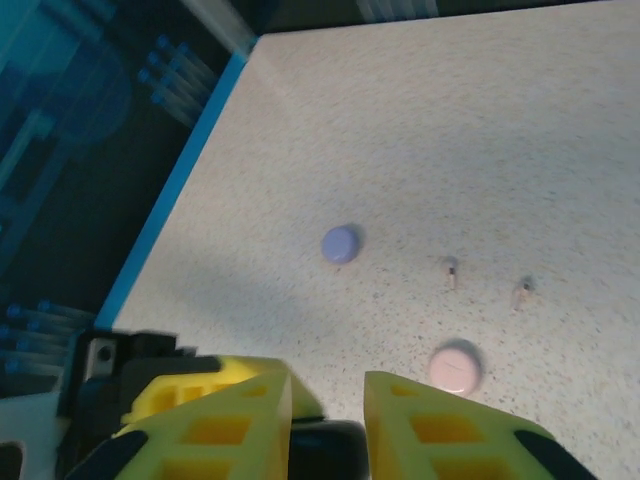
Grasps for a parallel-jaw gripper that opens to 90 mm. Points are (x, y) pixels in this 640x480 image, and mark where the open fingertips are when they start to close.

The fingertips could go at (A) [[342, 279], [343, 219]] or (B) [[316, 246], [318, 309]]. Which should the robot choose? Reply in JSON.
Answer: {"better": "A", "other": "misses"}

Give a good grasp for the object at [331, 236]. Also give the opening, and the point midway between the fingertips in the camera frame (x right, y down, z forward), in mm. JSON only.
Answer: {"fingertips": [[326, 269], [359, 227]], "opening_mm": 69, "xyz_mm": [28, 6, 509]}

